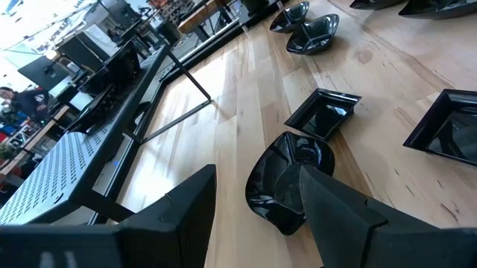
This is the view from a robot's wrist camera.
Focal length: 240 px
Would the tool's pointing direction hit within 4 cm of the roundish dish near (x=293, y=177)?
a: Yes
b: No
b
Along the direction of approach, how far does the roundish dish near (x=293, y=177) lie ahead of the tips?
a: 11 cm
b: 19 cm
c: 6 cm
d: 34 cm
a
